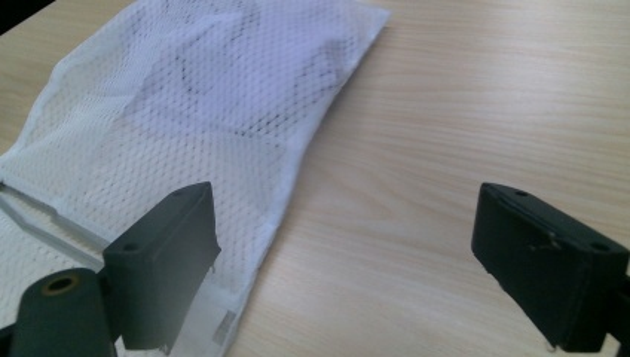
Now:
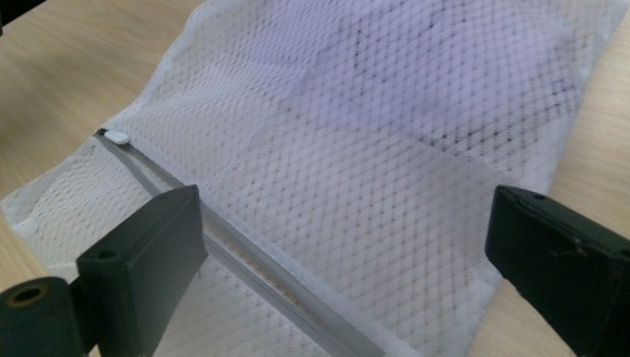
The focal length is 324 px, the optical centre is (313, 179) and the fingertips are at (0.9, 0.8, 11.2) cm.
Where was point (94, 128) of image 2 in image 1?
out of view
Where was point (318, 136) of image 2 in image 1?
[149, 142]
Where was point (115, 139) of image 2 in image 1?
out of view
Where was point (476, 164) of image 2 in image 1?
[264, 140]
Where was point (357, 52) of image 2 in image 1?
[176, 74]
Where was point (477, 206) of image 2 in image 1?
[267, 171]
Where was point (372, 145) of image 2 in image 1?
[190, 141]
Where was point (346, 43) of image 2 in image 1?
[168, 69]
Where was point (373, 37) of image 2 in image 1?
[187, 61]
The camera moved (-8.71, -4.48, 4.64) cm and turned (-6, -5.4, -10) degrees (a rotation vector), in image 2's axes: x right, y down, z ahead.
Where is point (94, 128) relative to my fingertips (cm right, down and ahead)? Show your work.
In image 1: out of view, so can't triangulate
Depth by eye ≈ 26.0 cm
Right of the camera ≈ -17.8 cm
Down from the camera ≈ -4.1 cm
Offset = (right, down, depth) - fingertips = (-17.8, -4.1, 26.0) - (0.9, 0.8, 11.2) = (-18.7, -4.9, 14.8) cm
Between the fingers? no
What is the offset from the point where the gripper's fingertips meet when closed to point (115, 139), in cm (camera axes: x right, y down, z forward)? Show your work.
In image 1: out of view, so can't triangulate
Depth by eye ≈ 23.3 cm
Right of the camera ≈ -14.4 cm
Down from the camera ≈ -2.9 cm
Offset = (right, down, depth) - fingertips = (-14.4, -2.9, 23.3) - (0.9, 0.8, 11.2) = (-15.3, -3.7, 12.1) cm
Between the fingers? no
